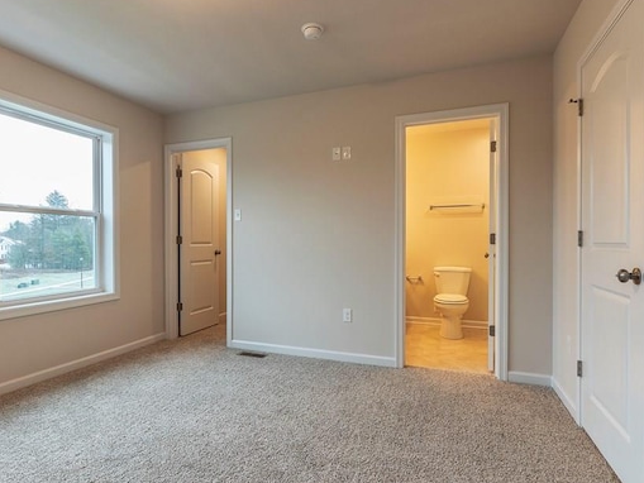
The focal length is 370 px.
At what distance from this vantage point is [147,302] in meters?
3.71

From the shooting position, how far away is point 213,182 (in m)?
4.52

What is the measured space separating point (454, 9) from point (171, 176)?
297 centimetres

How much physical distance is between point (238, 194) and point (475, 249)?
2.81 m

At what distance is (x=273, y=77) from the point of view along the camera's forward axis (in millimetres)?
3045

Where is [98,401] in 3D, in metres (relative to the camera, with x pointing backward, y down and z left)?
(-2.32, 1.04, 1.46)

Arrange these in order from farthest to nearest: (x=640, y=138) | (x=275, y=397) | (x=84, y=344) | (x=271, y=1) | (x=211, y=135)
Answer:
(x=211, y=135) > (x=84, y=344) > (x=275, y=397) > (x=271, y=1) > (x=640, y=138)

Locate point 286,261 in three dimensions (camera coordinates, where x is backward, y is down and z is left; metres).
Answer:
(-3.45, 0.18, 0.34)

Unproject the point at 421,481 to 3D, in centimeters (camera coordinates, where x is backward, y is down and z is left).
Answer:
(-159, 102, -42)

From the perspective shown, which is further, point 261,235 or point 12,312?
point 261,235

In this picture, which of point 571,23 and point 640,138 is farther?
point 571,23

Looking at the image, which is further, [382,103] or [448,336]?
[448,336]

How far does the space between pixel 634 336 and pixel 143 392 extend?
107 inches

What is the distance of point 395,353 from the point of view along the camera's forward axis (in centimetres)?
311

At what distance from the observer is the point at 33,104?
103 inches

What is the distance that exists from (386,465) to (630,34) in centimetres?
208

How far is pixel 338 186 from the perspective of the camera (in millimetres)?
3286

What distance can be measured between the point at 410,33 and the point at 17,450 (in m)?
3.20

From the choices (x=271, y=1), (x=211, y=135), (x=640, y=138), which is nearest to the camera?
(x=640, y=138)

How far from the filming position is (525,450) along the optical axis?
6.08 ft

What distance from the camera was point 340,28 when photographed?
2351 mm

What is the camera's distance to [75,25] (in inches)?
87.2

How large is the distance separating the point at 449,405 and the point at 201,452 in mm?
1510
